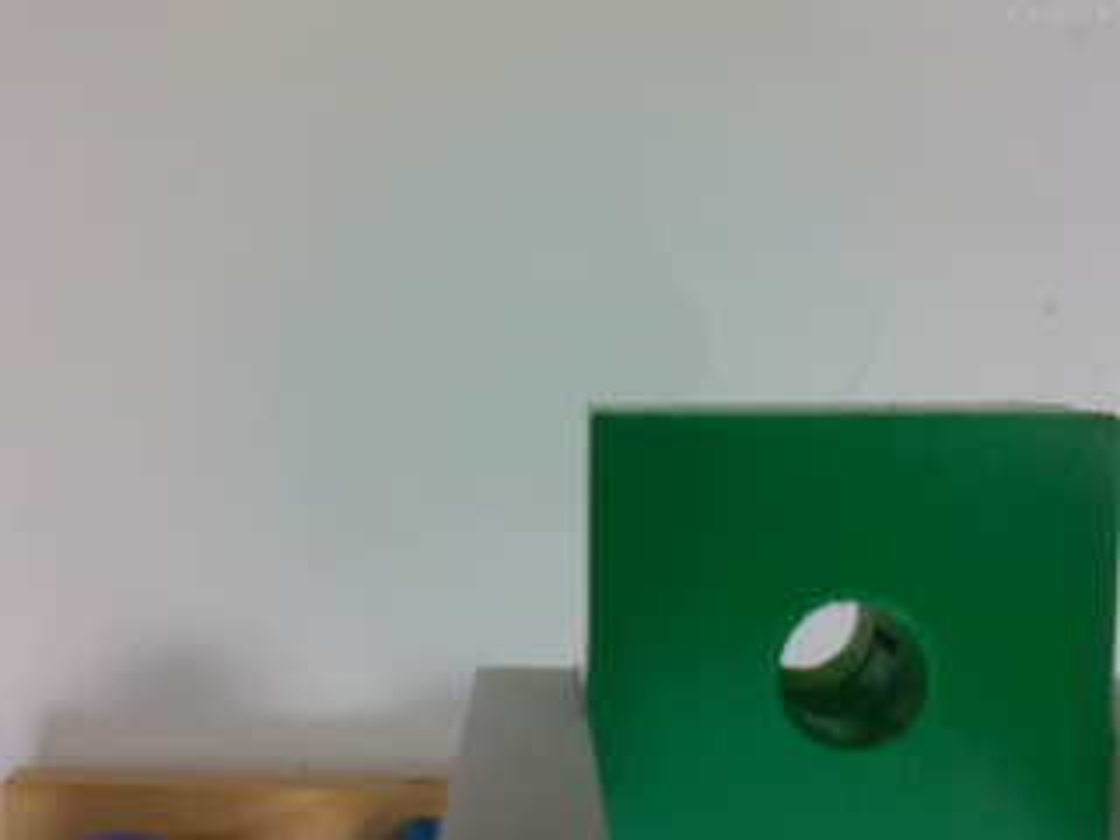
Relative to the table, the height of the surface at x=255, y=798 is 0.020 meters.
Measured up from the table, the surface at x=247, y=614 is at 0.000 meters.
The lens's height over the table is 0.363 meters.
